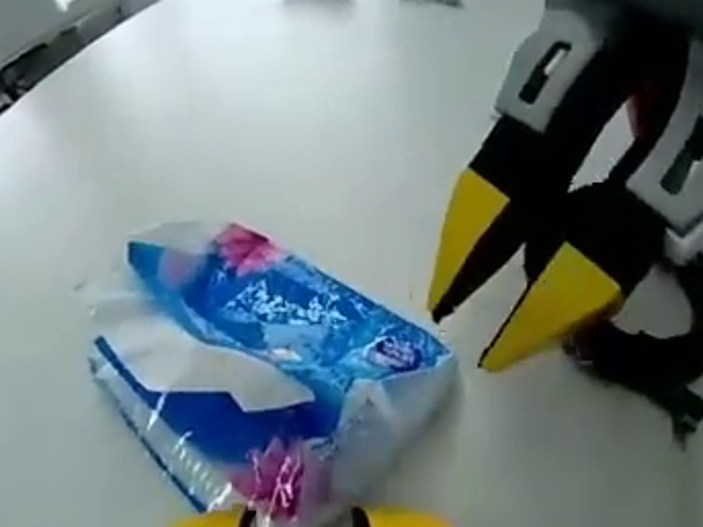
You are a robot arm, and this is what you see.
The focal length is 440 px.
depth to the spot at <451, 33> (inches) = 16.7
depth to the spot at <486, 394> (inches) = 6.0
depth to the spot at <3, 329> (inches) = 8.6
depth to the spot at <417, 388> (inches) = 5.6
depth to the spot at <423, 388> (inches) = 5.7
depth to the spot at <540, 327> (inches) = 4.4
